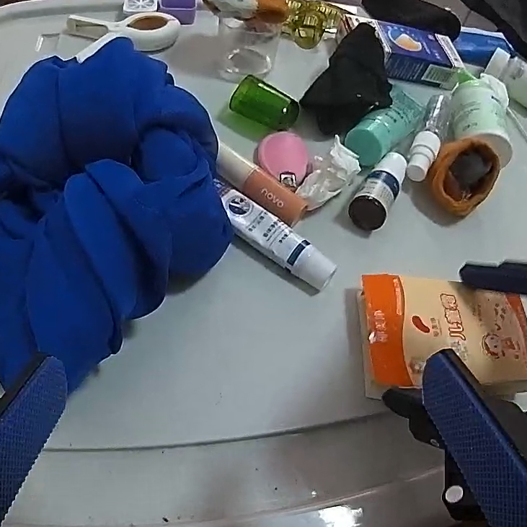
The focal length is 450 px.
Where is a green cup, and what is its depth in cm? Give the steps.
Position in the image: (265, 103)
Edge pixels: (235, 90), (296, 121)
Apparent size = √((296 − 235)² + (121 − 90)²) = 68 px
True size ≈ 4.7 cm
Depth = focal length × true size ÷ apparent size = 450 × 4.7 ÷ 68 = 31.1 cm
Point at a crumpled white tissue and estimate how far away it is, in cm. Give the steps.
Position in the image: (334, 175)
Edge pixels: (300, 197), (353, 154)
Apparent size = √((353 − 300)² + (197 − 154)²) = 68 px
True size ≈ 4.2 cm
Depth = focal length × true size ÷ apparent size = 450 × 4.2 ÷ 68 = 27.8 cm
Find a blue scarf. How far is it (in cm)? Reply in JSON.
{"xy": [85, 200], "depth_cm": 16.4}
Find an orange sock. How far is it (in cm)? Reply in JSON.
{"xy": [467, 175], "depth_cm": 26.7}
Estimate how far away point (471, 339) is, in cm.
21.0
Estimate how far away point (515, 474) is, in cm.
6.1
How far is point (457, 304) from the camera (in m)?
0.22
